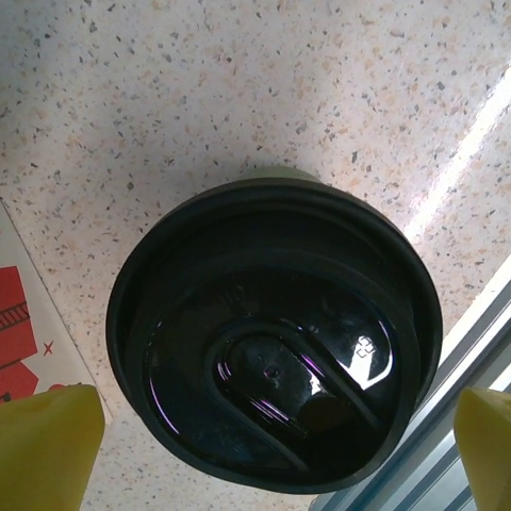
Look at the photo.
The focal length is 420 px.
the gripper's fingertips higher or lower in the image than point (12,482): higher
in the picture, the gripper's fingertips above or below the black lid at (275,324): below
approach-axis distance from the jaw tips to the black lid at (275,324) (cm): 1
